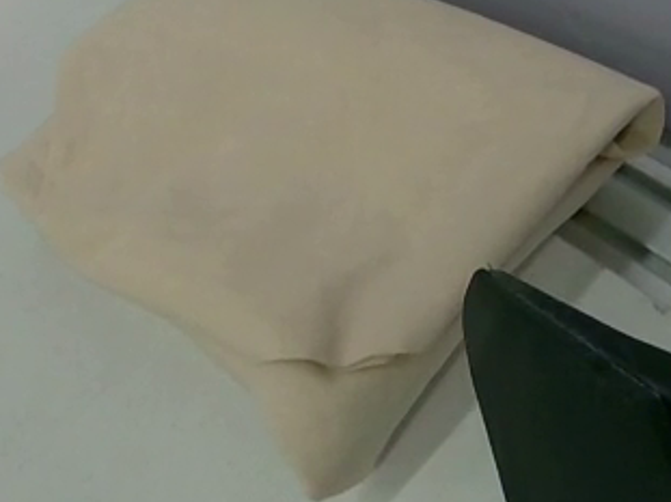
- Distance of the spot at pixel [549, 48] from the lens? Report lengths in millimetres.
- 386 millimetres
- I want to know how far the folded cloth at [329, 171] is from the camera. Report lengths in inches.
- 15.8 inches
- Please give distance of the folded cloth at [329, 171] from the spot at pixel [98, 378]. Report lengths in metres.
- 0.189 metres
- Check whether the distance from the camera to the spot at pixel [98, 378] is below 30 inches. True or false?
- true
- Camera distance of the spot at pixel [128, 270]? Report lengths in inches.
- 15.8 inches
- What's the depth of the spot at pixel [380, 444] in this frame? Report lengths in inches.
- 14.7 inches
